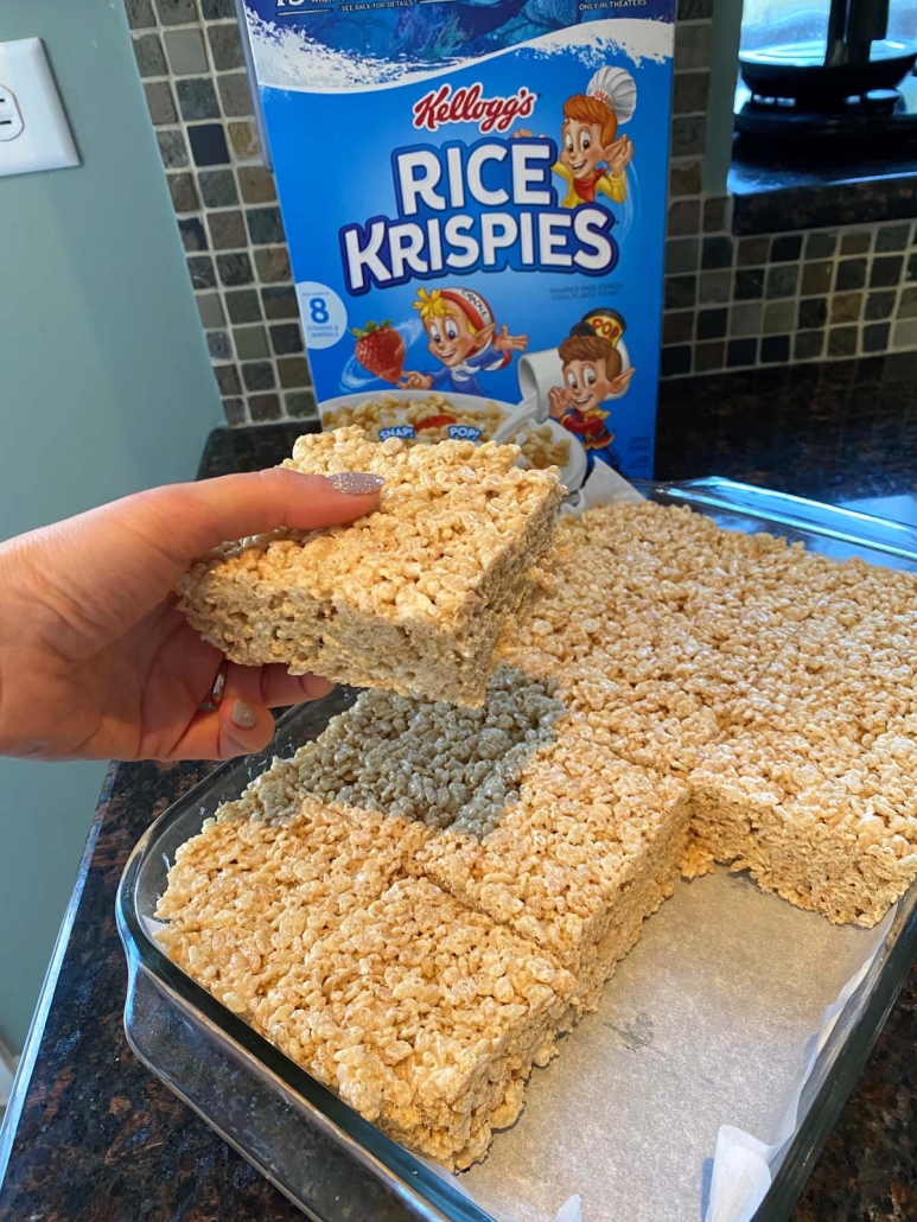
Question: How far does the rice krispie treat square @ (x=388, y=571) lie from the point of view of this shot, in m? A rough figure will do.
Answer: Approx. 0.32 metres

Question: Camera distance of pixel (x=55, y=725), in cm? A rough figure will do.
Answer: Approx. 36 centimetres

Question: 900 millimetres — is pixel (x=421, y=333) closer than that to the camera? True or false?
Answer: True

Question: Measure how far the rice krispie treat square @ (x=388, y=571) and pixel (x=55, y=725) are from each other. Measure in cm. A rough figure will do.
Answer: Approx. 11 centimetres

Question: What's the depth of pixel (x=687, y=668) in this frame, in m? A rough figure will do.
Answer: Approx. 0.41 metres

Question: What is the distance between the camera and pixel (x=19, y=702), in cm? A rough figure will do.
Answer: Approx. 34 centimetres

